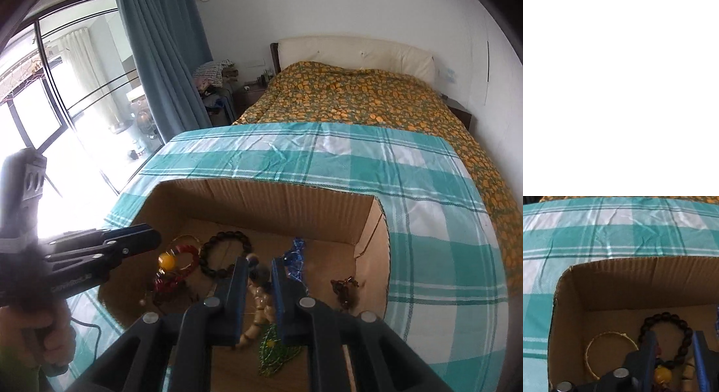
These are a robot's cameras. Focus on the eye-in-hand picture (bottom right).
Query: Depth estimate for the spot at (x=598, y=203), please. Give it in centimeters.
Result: 45.1
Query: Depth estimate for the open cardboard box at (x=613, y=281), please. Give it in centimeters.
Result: 20.6
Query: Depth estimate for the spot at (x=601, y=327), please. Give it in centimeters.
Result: 23.9
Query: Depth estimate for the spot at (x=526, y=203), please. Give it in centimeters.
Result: 179.4
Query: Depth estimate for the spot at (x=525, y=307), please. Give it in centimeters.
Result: 26.4
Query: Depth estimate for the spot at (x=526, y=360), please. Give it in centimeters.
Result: 21.7
